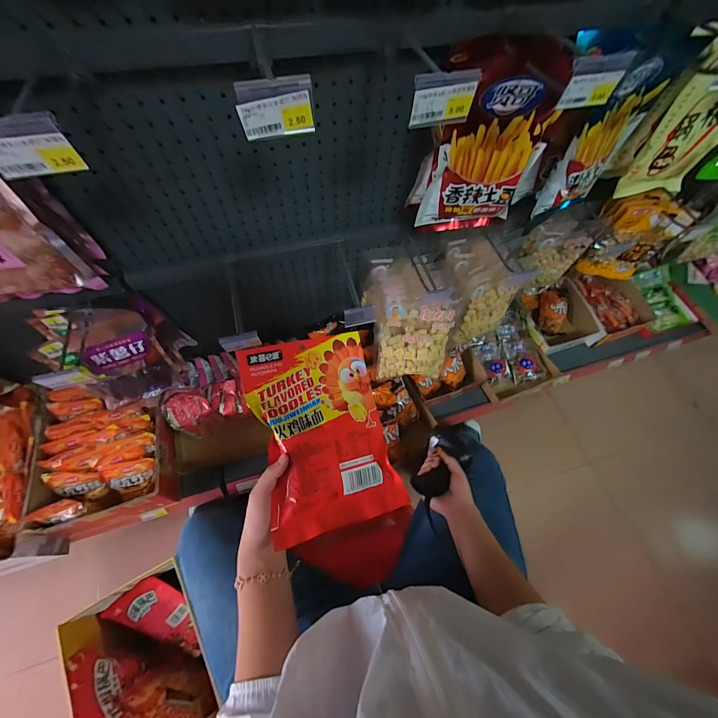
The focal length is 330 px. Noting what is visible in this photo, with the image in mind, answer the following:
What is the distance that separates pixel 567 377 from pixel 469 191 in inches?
28.14

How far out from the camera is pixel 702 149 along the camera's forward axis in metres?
0.59

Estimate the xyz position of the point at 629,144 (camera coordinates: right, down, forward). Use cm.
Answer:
(49.2, -39.1, 60.4)

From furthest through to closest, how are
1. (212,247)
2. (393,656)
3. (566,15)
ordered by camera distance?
(212,247) > (566,15) > (393,656)

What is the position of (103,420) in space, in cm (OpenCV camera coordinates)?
(-58.0, 13.9, 75.5)

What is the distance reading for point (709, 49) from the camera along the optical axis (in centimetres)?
47.8

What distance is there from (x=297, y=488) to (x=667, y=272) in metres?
1.36

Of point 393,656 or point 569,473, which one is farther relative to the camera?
point 569,473

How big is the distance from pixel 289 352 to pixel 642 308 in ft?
3.81

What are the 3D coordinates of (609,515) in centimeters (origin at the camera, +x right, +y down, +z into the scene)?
(77.0, 48.0, 102.1)

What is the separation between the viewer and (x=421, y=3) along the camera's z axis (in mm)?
390

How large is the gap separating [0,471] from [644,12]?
4.448 ft

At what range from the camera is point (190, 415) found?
0.79m

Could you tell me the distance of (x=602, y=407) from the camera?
5.644 feet

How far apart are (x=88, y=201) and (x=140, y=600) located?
0.78 m

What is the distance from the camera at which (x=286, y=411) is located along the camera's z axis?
420 mm

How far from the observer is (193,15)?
1.201 ft

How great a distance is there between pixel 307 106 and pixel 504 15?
34.3cm

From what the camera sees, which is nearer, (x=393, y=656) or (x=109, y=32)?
(x=393, y=656)

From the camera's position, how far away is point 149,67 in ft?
1.27

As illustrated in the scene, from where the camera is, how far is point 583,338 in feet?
3.44

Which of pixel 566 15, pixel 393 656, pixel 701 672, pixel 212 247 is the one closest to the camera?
pixel 393 656

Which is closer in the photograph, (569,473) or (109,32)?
(109,32)
